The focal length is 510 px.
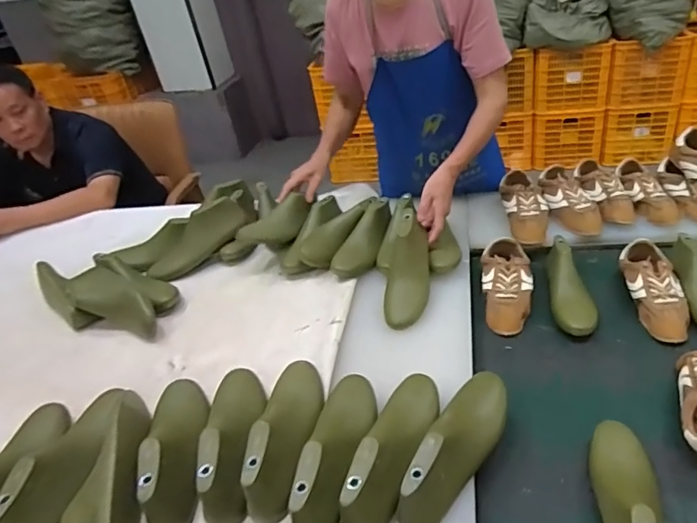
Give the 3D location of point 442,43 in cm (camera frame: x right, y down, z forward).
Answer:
(20.3, -46.9, 107.6)

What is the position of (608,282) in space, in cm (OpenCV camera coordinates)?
(54.8, 4.4, 100.8)

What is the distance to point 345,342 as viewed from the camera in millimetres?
932

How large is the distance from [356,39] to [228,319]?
682mm

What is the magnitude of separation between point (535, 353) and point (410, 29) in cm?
73.1

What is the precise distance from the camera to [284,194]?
1244 mm

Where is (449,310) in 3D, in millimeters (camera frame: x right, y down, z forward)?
(198, 96, 975)

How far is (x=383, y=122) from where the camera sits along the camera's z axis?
1255 millimetres

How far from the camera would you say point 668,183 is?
1.160 metres

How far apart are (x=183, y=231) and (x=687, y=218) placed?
1.158 m

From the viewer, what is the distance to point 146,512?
0.703 meters

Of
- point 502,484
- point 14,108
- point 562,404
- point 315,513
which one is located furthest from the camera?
point 14,108

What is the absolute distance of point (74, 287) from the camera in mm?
1116

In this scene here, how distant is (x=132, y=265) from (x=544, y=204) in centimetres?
94.7

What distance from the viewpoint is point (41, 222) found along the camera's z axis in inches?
60.80

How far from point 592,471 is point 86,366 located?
0.886 metres

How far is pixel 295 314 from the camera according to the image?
1.054 meters

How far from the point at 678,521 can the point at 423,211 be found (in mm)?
683

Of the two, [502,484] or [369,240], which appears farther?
[369,240]

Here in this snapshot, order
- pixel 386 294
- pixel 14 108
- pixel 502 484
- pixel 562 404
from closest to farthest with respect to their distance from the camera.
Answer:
pixel 502 484, pixel 562 404, pixel 386 294, pixel 14 108

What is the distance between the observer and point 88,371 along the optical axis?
996 mm

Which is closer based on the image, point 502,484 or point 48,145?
point 502,484

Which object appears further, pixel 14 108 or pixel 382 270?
pixel 14 108
